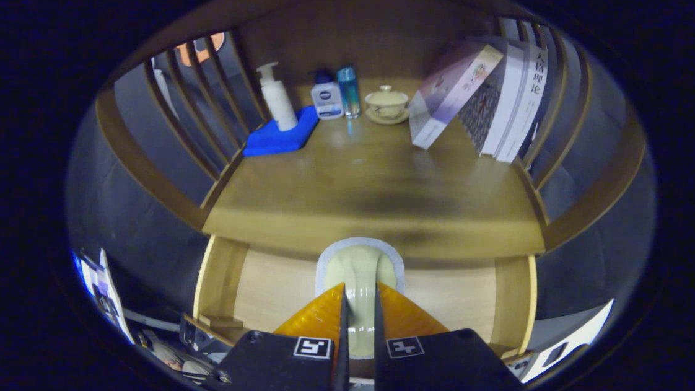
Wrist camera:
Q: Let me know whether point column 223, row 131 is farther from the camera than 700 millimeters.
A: no
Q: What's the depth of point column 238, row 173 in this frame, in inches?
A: 13.6
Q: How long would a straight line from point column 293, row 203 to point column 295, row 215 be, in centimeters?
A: 2.4
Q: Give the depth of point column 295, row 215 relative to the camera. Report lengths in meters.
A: 0.258
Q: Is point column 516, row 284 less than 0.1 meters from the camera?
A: no
